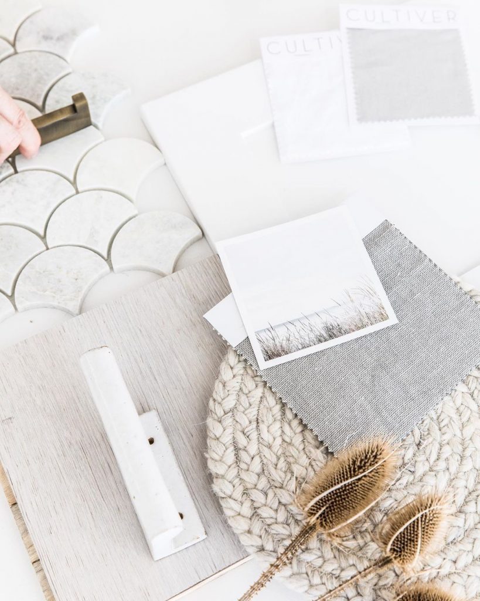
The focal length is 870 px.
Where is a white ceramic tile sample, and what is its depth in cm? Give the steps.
Location: (59, 279)
Endpoints: (15, 298), (104, 260)
Apparent size = sqrt((104 - 15)^2 + (298 - 260)^2) = 97 px
True size ≈ 6.9 cm
Distance from the camera = focal length * true size / apparent size = 870 * 6.9 / 97 = 61.9 cm
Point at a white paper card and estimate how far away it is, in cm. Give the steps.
Location: (304, 286)
Endpoints: (230, 282), (383, 290)
Apparent size = sqrt((383 - 230)^2 + (290 - 282)^2) = 153 px
True size ≈ 10.8 cm
Distance from the camera = focal length * true size / apparent size = 870 * 10.8 / 153 = 61.4 cm
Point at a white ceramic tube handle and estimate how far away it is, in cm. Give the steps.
Location: (132, 449)
Endpoints: (94, 348), (168, 543)
Apparent size = sqrt((168 - 94)^2 + (543 - 348)^2) = 209 px
True size ≈ 11.8 cm
Distance from the camera = focal length * true size / apparent size = 870 * 11.8 / 209 = 49.1 cm
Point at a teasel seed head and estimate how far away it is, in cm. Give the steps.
Location: (349, 485)
Endpoints: (307, 522), (392, 446)
Apparent size = sqrt((392 - 307)^2 + (522 - 446)^2) = 114 px
True size ≈ 6.3 cm
Distance from the camera = focal length * true size / apparent size = 870 * 6.3 / 114 = 48.1 cm
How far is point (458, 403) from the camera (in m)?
0.576
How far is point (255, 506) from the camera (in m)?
0.551
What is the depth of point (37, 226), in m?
0.642
